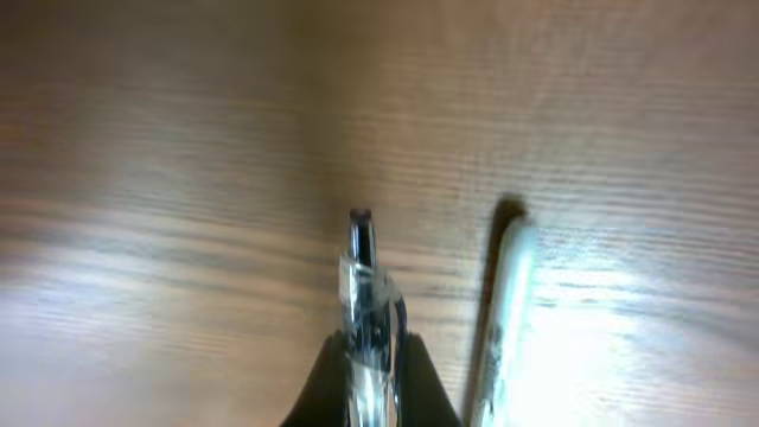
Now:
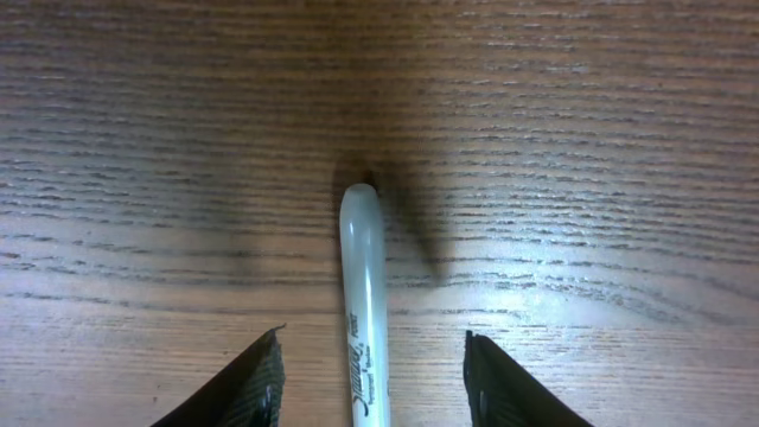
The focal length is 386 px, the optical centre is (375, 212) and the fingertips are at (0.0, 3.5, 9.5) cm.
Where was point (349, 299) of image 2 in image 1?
[500, 310]
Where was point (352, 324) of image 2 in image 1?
[497, 333]
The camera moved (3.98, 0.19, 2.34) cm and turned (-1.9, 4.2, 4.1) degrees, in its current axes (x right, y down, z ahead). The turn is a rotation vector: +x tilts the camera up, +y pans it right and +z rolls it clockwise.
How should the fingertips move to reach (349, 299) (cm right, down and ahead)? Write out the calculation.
Same point in image 1: (500, 310)
Lens distortion: small
Without the rotation = (500, 310) rotated by (1.9, -4.2, -4.1) degrees = (475, 287)
Shift in x = 475 - 349 = 126 px
Pixels from centre = 475 - 375 = 100 px
Depth = (focal length * move right - pixels from centre * move ahead) / shift = (386 * 3.98 - 100 * 2.34) / 126 = (1536.28 - 234) / 126 = 1302.28 / 126 = 10.3 cm
Right of the camera = (x - centre x) * depth / focal length = (349 - 375) * 10.3 / 386 = -0.7 cm
Down from the camera = (y - centre y) * depth / focal length = (299 - 212) * 10.3 / 386 = 2.3 cm
Offset = (right, down, depth) - fingertips = (-0.7, 2.3, 10.3) - (0.0, 3.5, 9.5) = (-0.7, -1.2, 0.8) cm
If I closed now, would that point be between the fingertips? maybe
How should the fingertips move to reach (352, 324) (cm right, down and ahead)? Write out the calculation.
Same point in image 1: (497, 333)
Lens distortion: small
Without the rotation = (497, 333) rotated by (1.9, -4.2, -4.1) degrees = (473, 309)
Shift in x = 473 - 352 = 121 px
Pixels from centre = 473 - 375 = 98 px
Depth = (focal length * move right - pixels from centre * move ahead) / shift = (386 * 3.98 - 98 * 2.34) / 121 = (1536.28 - 229.32) / 121 = 1306.96 / 121 = 10.8 cm
Right of the camera = (x - centre x) * depth / focal length = (352 - 375) * 10.8 / 386 = -0.6 cm
Down from the camera = (y - centre y) * depth / focal length = (324 - 212) * 10.8 / 386 = 3.1 cm
Offset = (right, down, depth) - fingertips = (-0.6, 3.1, 10.8) - (0.0, 3.5, 9.5) = (-0.6, -0.4, 1.3) cm
If I closed now, would that point be between the fingertips? maybe
